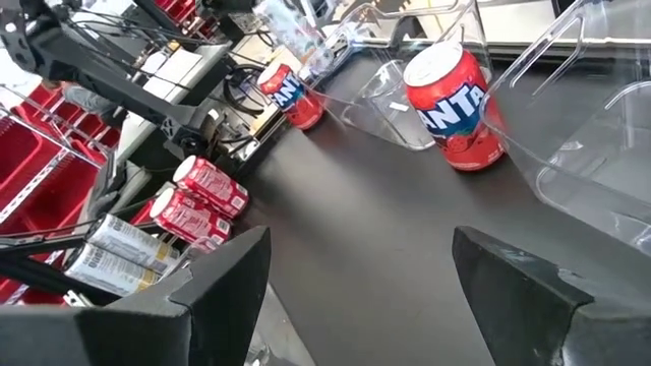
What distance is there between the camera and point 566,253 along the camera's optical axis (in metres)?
0.252

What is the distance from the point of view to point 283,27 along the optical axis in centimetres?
55.1

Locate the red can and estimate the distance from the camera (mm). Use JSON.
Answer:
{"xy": [454, 97], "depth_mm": 279}

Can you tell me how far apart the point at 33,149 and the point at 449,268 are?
258.3 cm

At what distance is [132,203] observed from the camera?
941 millimetres

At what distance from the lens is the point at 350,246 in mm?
395

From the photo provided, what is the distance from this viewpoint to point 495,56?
42.1cm

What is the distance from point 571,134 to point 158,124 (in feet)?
2.069

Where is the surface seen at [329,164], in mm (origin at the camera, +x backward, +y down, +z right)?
(-527, -36, -3)

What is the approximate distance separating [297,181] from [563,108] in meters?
0.373

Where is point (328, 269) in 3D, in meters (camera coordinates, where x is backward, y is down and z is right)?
(-0.395, 0.099, -0.004)

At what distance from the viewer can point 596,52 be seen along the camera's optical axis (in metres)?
0.325

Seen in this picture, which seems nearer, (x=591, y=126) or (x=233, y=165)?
(x=591, y=126)

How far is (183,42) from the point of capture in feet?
4.154

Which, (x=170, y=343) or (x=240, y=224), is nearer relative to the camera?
(x=170, y=343)

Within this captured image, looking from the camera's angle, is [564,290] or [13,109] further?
[13,109]

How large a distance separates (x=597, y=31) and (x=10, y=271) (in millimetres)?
883

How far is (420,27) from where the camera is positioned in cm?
56.3
